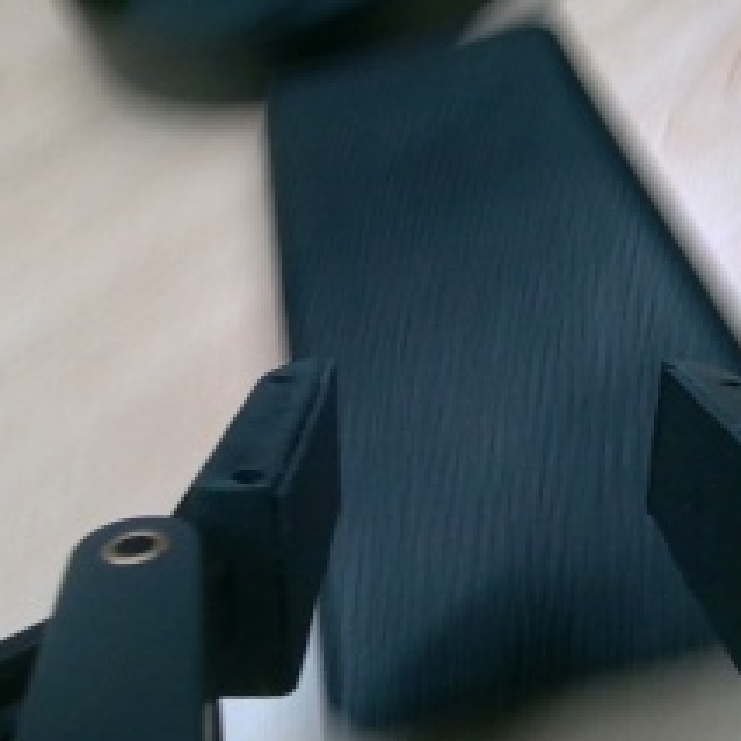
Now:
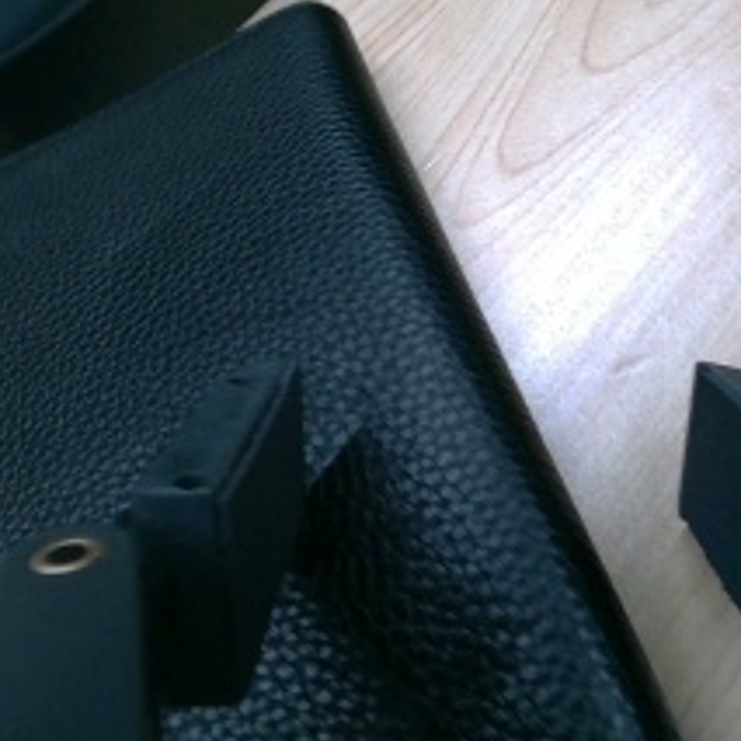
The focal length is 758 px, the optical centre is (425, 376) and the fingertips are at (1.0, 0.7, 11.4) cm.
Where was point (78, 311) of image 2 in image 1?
[359, 194]
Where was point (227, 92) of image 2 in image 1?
[481, 68]
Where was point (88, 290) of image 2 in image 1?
[366, 182]
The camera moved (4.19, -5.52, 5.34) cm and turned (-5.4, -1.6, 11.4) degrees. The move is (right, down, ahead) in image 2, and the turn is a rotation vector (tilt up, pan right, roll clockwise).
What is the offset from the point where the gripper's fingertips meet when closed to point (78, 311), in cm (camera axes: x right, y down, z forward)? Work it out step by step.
Match in image 1: (359, 194)
Lens distortion: small
Without the rotation = (359, 194) rotated by (5.4, 1.6, -11.4) degrees = (336, 133)
Parallax in x = 336 - 78 = 258 px
Pixels from centre = 336 - 425 = -89 px
Depth = (focal length × move right - pixels from centre × move ahead) / parallax = (758 × 4.19 - (-89) × 5.34) / 258 = (3176.02 - (-475.26)) / 258 = 3651.28 / 258 = 14.2 cm
Right of the camera = (x - centre x) × depth / focal length = (78 - 425) × 14.2 / 758 = -6.5 cm
Down from the camera = (y - centre y) × depth / focal length = (311 - 376) × 14.2 / 758 = -1.2 cm
Offset = (right, down, depth) - fingertips = (-6.5, -1.2, 14.2) - (1.0, 0.7, 11.4) = (-7.5, -1.9, 2.8) cm
Between the fingers? no
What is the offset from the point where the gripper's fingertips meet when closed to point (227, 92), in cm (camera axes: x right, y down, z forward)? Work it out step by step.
Match in image 1: (481, 68)
Lens distortion: small
Without the rotation = (481, 68) rotated by (5.4, 1.6, -11.4) degrees = (433, -26)
Parallax in x = 433 - 227 = 206 px
Pixels from centre = 433 - 425 = 8 px
Depth = (focal length × move right - pixels from centre × move ahead) / parallax = (758 × 4.19 - 8 × 5.34) / 206 = (3176.02 - 42.72) / 206 = 3133.3 / 206 = 15.2 cm
Right of the camera = (x - centre x) × depth / focal length = (227 - 425) × 15.2 / 758 = -4.0 cm
Down from the camera = (y - centre y) × depth / focal length = (92 - 376) × 15.2 / 758 = -5.7 cm
Offset = (right, down, depth) - fingertips = (-4.0, -5.7, 15.2) - (1.0, 0.7, 11.4) = (-5.0, -6.4, 3.8) cm
Between the fingers? no
